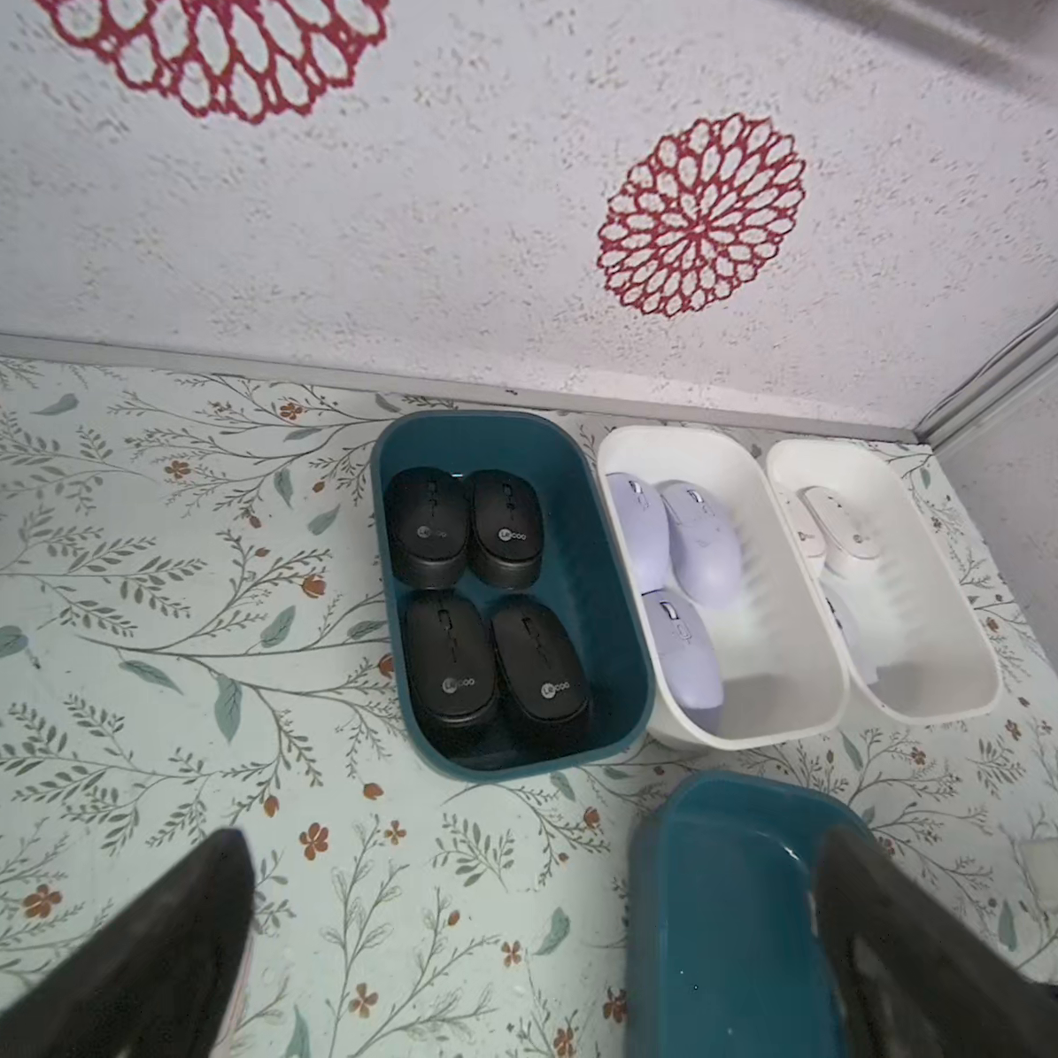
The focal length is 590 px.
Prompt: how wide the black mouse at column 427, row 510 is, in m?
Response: 0.060 m.

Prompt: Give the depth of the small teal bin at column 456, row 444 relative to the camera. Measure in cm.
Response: 45.9 cm.

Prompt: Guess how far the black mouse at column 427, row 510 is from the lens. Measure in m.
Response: 0.438 m.

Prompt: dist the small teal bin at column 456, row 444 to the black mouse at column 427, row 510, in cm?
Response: 5.6 cm.

